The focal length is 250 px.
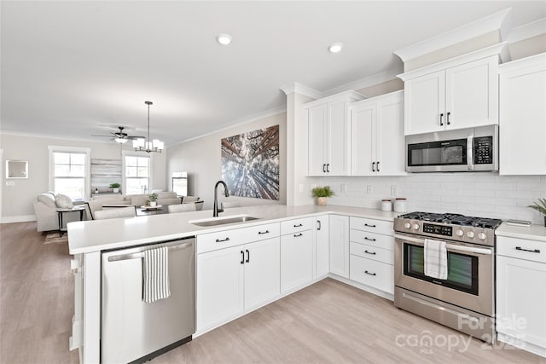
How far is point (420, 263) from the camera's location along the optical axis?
233 cm

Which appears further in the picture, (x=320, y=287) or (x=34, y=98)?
(x=34, y=98)

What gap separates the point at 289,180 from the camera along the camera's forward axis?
3775 mm

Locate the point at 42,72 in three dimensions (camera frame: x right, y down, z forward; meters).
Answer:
(-2.94, -1.40, 3.19)

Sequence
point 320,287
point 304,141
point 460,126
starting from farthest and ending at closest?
point 304,141 → point 320,287 → point 460,126

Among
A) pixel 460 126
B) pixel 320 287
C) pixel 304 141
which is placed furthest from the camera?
pixel 304 141

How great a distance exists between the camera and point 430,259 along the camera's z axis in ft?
7.22

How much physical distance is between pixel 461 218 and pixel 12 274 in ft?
17.6

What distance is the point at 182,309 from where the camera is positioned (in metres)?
1.88

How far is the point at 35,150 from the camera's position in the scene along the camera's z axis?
7477 millimetres

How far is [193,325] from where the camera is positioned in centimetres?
194

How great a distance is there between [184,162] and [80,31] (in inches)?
242

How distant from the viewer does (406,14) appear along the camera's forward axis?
6.97 feet

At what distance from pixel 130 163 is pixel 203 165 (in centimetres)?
368

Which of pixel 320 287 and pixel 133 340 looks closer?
pixel 133 340

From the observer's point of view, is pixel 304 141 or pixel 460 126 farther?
pixel 304 141

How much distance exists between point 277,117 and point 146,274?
3.72m

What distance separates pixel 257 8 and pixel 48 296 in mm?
3588

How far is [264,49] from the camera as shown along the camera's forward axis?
2672mm

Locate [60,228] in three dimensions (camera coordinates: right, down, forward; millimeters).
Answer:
(-4888, 1062, 5777)

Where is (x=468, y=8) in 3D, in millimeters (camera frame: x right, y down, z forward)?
(1606, -1420, 2055)

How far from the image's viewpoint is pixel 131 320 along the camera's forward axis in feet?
5.42

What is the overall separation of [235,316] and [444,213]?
2410mm
